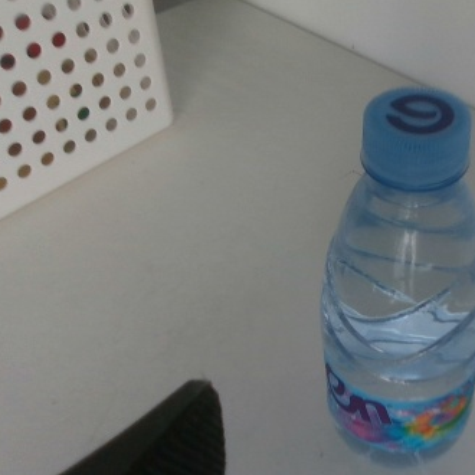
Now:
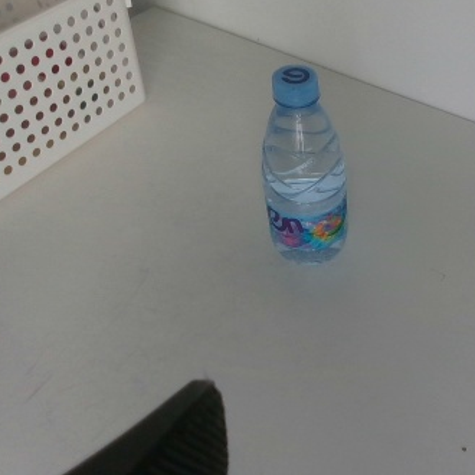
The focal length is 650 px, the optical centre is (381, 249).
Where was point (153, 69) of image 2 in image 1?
[197, 79]
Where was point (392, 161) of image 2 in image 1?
out of view
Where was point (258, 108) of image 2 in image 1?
[338, 150]
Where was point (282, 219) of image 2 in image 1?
[351, 396]
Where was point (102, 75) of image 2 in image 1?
[105, 81]
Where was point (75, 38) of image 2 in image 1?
[56, 17]
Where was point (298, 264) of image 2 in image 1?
[372, 462]
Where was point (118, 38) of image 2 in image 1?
[135, 25]
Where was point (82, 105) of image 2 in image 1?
[68, 125]
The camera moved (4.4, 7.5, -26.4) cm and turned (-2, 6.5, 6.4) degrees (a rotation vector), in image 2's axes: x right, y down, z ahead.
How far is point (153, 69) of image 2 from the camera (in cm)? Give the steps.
In image 1: (197, 79)
Lens distortion: small
Corrected for the turn = (197, 79) rotated by (2, -6.5, -6.4) degrees = (92, 74)
Parallax in x = 92 − 153 = -61 px
Pixels from centre = 92 − 381 = -289 px
Depth = (focal length × move right − pixels from centre × move ahead) ÷ parallax = (650 × 4.4 − (-289) × (-26.4)) ÷ (-61) = (2860 − 7629.6) ÷ (-61) = -4769.6 ÷ (-61) = 78.2 cm
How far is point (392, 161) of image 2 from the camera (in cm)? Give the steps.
In image 1: out of view, so can't triangulate
Estimated depth ≈ 65.7 cm
